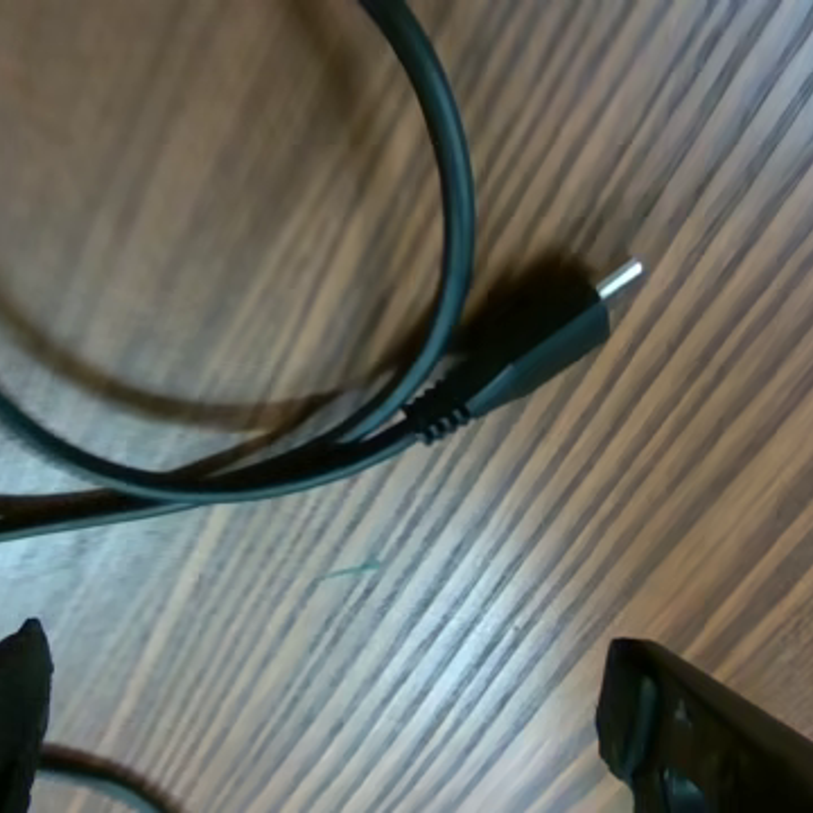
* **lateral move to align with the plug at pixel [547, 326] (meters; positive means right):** 0.04
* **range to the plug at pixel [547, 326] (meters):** 0.14
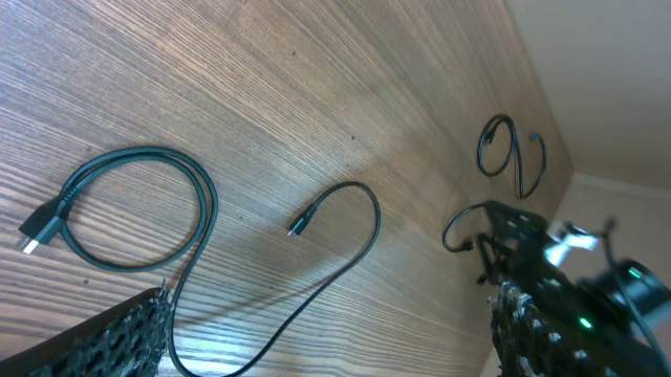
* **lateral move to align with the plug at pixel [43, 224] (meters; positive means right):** -0.20
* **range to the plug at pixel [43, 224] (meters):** 0.23
